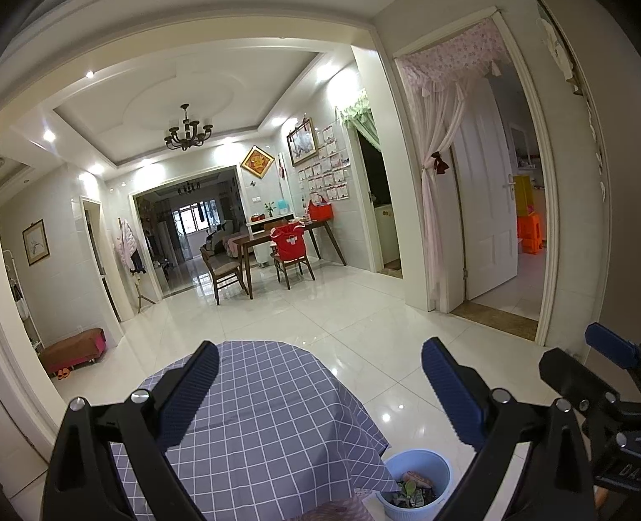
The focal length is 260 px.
> What's the depth of the point at x=146, y=343 in this frame? (Unit: m)
2.31 m
> Is the point at x=288, y=323 farther from the camera than the red garment at x=286, y=241, or is it the other way around?
The red garment at x=286, y=241
> Tell me if the white tiled floor at x=358, y=308 is farther away than the worktop at x=254, y=429. Answer yes or no.
Yes
